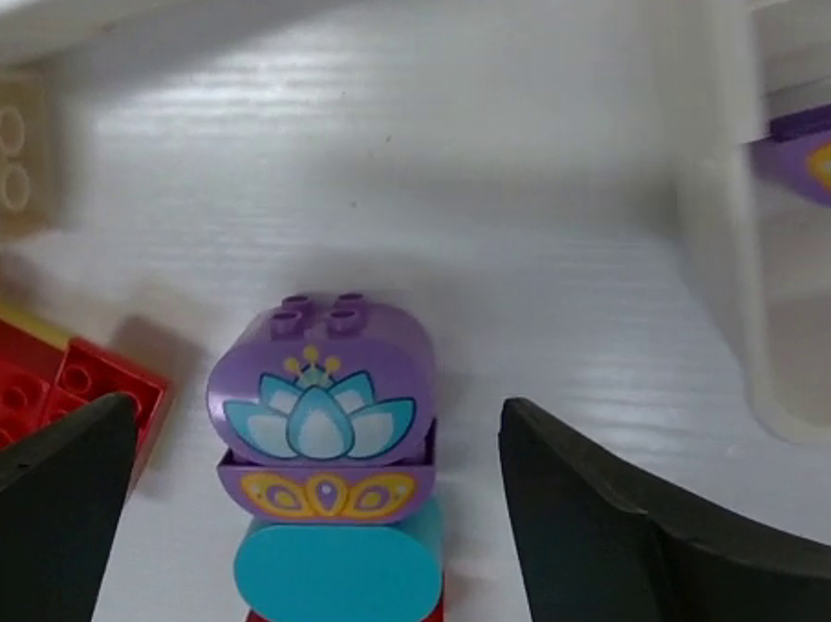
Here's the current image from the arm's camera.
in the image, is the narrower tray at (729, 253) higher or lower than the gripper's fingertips The narrower tray at (729, 253) is higher in the image.
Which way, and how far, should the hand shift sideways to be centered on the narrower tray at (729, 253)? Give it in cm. Looks like 8.7 cm right.
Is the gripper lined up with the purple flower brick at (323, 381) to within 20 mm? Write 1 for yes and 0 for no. 0
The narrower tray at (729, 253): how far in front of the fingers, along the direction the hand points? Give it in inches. Close to 1.0 in.
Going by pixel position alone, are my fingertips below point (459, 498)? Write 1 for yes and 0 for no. 0.
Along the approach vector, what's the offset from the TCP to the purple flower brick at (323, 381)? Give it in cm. It's 3.1 cm.
